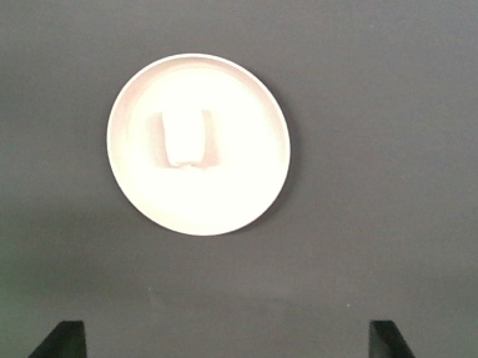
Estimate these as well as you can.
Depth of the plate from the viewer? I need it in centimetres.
Maybe 52.5 cm.
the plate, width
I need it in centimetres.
19.7 cm
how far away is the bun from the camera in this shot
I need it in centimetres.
The camera is 49.1 cm from the bun.
